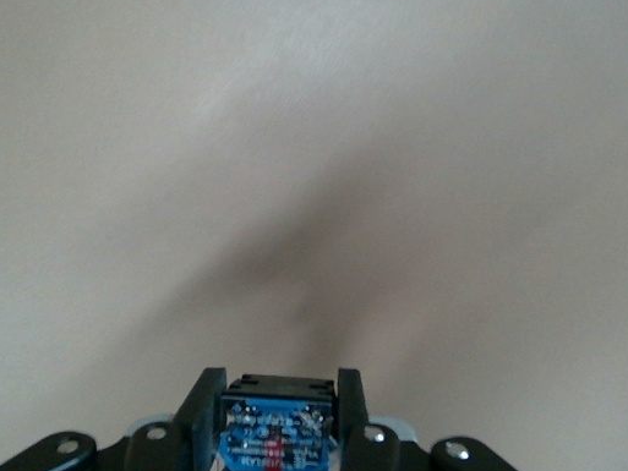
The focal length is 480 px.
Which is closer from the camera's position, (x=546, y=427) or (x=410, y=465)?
(x=410, y=465)

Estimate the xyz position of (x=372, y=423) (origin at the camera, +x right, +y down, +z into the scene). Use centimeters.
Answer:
(1.5, 4.9, 12.3)

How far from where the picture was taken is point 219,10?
25.8 centimetres

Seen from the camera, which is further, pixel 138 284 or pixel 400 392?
pixel 400 392

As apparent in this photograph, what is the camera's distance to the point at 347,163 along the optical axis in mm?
281

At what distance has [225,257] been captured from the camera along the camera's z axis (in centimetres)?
29.2

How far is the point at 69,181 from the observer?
0.28 m

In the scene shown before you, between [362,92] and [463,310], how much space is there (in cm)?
15.1

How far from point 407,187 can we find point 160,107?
0.15 metres

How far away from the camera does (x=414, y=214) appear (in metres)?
0.29

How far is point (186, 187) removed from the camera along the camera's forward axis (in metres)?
0.28

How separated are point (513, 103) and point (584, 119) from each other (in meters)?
0.04

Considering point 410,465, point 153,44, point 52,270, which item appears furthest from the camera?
point 52,270

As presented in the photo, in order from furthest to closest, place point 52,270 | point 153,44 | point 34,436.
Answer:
1. point 34,436
2. point 52,270
3. point 153,44

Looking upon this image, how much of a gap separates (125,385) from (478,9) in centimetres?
31.6

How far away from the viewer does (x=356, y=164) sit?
28.1 centimetres

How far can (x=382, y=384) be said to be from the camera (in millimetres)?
316

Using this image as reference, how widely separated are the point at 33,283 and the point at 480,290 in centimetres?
28.0

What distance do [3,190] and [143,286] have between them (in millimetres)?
99

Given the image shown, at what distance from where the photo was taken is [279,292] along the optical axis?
298 mm

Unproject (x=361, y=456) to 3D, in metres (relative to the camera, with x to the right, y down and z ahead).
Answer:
(0.011, 0.051, 0.109)

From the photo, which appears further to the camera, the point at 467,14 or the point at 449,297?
the point at 449,297

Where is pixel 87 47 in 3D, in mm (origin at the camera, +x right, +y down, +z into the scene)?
(-126, -105, 260)
